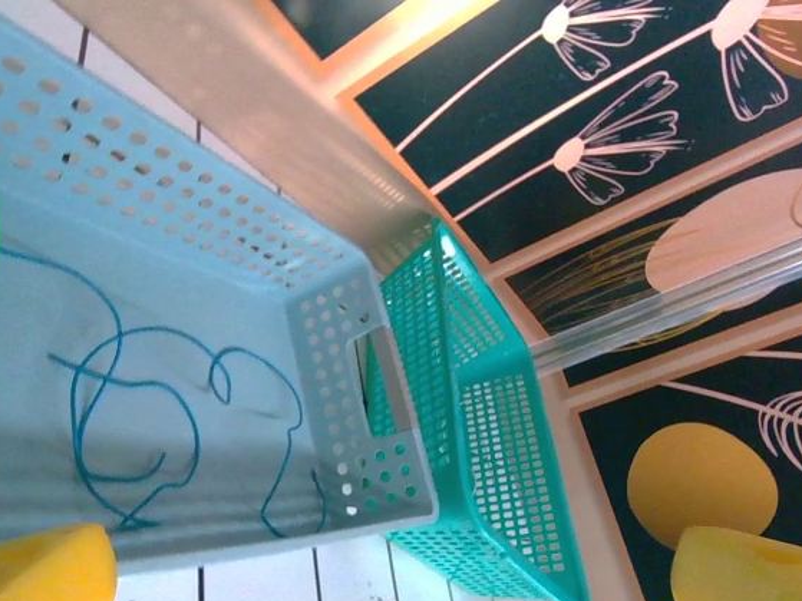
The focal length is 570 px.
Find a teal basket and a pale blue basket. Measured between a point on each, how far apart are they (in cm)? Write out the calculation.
Teal basket: pixel (502, 462), depth: about 64.5 cm
Pale blue basket: pixel (109, 194), depth: about 30.4 cm
Offset in the image plane: about 35.5 cm
Depth offset = 64.5 - 30.4 = 34.1 cm
Distance = sqrt(offset in the image plane^2 + depth offset^2) = sqrt(35.5^2 + 34.1^2) = 49.2 cm
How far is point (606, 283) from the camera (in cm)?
79.8
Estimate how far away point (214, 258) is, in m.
0.385
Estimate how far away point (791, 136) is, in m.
0.599
